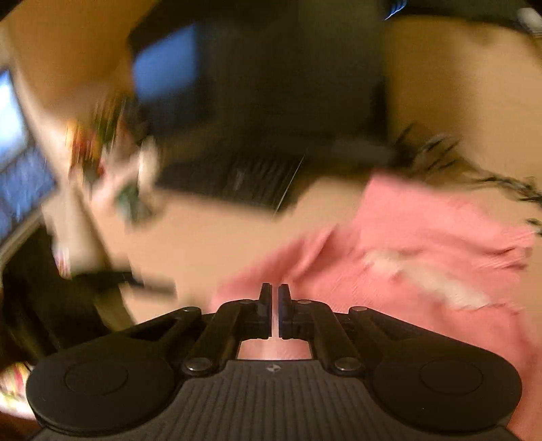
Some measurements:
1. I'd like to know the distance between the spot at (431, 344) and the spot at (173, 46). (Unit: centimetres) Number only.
66.9
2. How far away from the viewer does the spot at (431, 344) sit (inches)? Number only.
2.4
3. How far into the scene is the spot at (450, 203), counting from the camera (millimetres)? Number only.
265
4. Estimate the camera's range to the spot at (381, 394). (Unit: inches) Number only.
1.9
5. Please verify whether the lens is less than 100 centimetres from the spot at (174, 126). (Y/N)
Y
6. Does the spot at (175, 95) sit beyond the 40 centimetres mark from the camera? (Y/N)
Y
